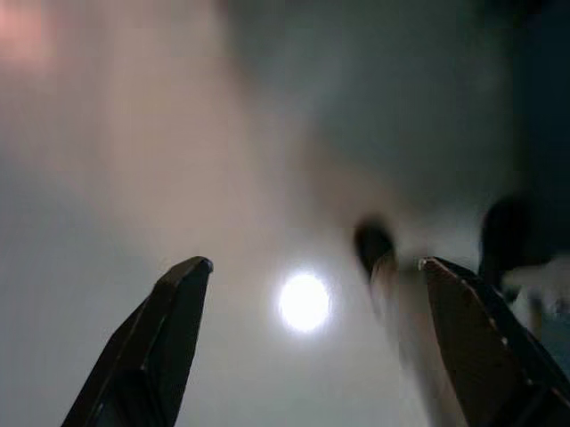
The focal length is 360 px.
**Question:** Which is farther away in this picture, the surface at (177, 272) or the surface at (321, 273)? Answer in a sentence.
**Answer:** Comparing the surface at (177, 272) with the surface at (321, 273), the object at greater depth is the surface at (321, 273).

**Question:** distance camera the surface at (355, 267)
Answer in a sentence.
**Answer:** The surface at (355, 267) lies at roughly 62.3 cm from the camera.

**Question:** How far off is the surface at (298, 233) from whoever took this picture? Answer in a sentence.
**Answer:** Looking through the camera, the surface at (298, 233) is about 61.2 cm away.

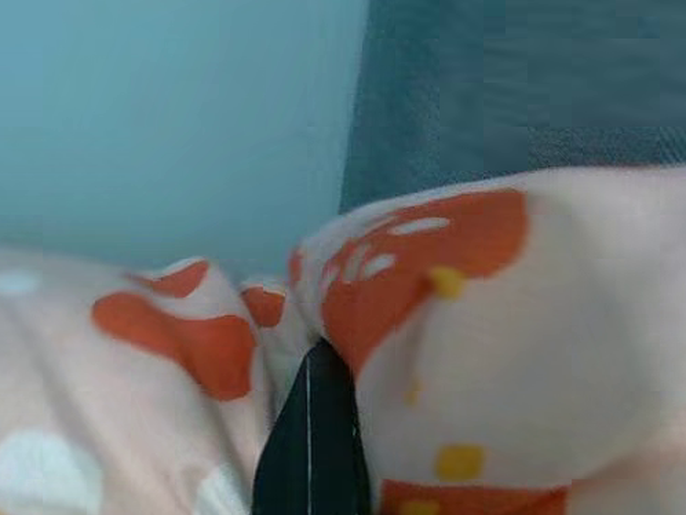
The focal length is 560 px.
**Question:** Which is farther away in this picture, the surface at (105, 313) or the surface at (300, 265)? Answer in a sentence.
**Answer:** Comparing the surface at (105, 313) with the surface at (300, 265), the object at greater depth is the surface at (300, 265).

**Question:** distance camera the surface at (298, 266)
Answer in a sentence.
**Answer:** The surface at (298, 266) lies at roughly 13.6 cm from the camera.

**Question:** How far off is the surface at (329, 500) from whoever took this picture? Answer in a sentence.
**Answer:** Looking through the camera, the surface at (329, 500) is about 6.5 cm away.

